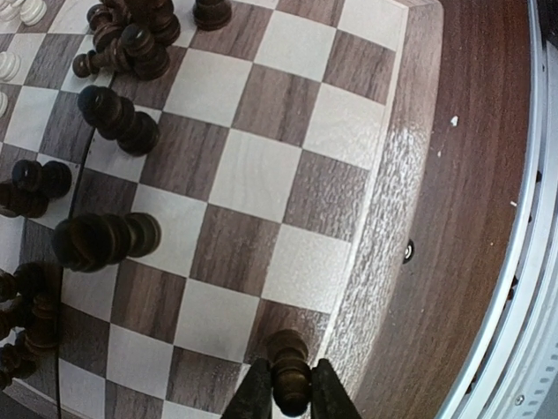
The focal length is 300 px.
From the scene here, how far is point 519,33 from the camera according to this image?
0.156 meters

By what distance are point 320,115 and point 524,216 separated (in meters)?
0.157

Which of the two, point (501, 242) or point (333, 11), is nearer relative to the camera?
point (333, 11)

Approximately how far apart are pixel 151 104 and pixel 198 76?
0.075ft

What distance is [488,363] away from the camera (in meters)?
0.149

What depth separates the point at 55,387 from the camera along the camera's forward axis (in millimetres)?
104

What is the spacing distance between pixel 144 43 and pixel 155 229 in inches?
2.72

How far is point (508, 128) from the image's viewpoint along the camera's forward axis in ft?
0.499

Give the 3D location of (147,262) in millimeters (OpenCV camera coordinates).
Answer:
(-53, 21, 110)

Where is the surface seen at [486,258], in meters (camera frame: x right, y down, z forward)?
(0.126, 0.029, 0.149)

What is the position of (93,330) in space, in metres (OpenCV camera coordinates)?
(-0.083, 0.053, 0.107)

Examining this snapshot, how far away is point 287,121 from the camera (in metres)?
0.115

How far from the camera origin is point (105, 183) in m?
0.108

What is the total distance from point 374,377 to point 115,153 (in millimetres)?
171

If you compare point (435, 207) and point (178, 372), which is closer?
point (178, 372)

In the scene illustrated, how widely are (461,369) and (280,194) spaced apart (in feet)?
0.533

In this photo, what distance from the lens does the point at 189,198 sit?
0.112 metres

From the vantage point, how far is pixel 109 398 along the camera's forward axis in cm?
10.6

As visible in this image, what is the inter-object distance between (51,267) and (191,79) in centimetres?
10.3

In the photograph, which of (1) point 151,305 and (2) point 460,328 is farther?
(2) point 460,328

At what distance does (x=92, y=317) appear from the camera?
0.107 meters
